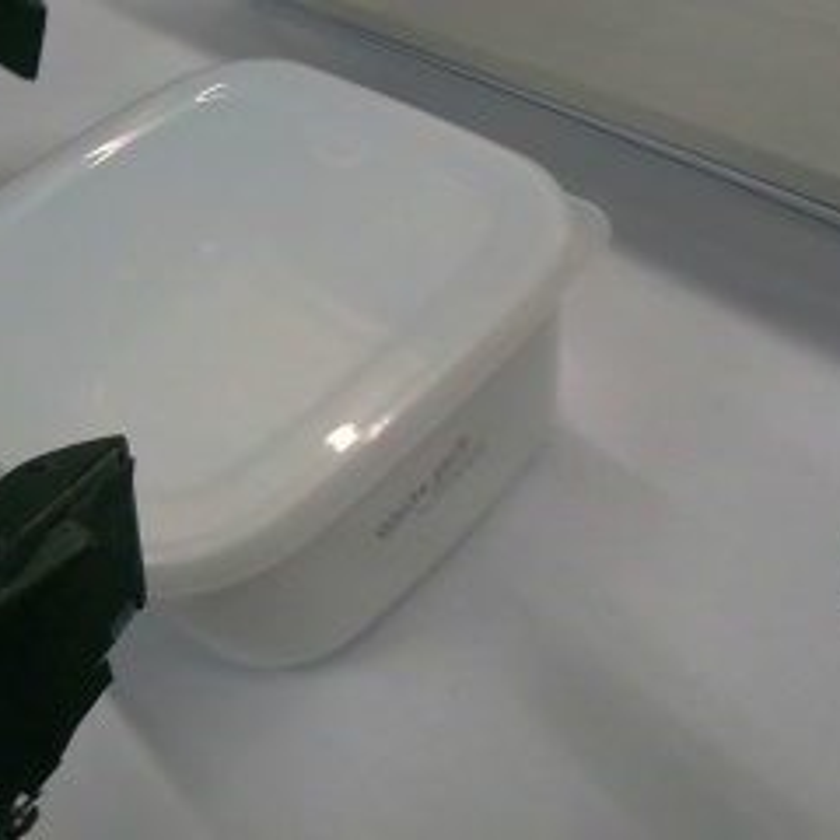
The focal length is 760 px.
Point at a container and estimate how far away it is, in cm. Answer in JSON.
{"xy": [292, 383], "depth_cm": 13.0}
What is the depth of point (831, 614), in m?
0.156
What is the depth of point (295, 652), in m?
0.162
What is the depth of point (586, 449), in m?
0.188
